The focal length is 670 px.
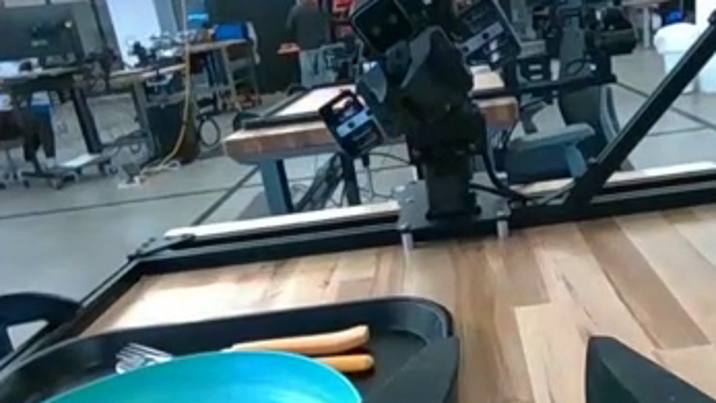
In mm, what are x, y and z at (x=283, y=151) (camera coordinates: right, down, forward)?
(-186, -127, 1841)

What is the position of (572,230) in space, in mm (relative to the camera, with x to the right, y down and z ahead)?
(234, 31, 703)

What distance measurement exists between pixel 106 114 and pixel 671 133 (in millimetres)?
4606

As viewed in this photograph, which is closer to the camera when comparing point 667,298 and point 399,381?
point 399,381

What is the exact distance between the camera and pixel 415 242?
0.758 meters

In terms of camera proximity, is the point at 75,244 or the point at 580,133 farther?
the point at 75,244

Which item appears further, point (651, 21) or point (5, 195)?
point (5, 195)

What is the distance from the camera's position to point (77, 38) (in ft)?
18.004

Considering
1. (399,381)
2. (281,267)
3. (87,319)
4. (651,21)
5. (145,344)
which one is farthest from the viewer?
(651,21)

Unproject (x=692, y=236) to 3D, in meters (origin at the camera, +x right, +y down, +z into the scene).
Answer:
(0.334, 0.034, 0.625)

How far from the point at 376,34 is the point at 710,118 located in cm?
500.1

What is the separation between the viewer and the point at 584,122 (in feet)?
6.766

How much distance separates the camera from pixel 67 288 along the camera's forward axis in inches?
140.19

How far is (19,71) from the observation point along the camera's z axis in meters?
5.352

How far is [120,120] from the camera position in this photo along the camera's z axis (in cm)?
612.5

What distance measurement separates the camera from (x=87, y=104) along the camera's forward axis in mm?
5673

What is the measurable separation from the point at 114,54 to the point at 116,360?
17.871 feet

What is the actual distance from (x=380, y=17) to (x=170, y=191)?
4.752 m

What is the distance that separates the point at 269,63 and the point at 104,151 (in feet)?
5.071

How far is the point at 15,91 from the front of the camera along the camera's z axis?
5.444m

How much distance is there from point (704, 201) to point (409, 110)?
380 millimetres

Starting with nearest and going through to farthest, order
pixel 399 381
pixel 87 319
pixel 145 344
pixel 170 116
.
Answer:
pixel 399 381, pixel 145 344, pixel 87 319, pixel 170 116

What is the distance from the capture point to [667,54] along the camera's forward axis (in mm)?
4874
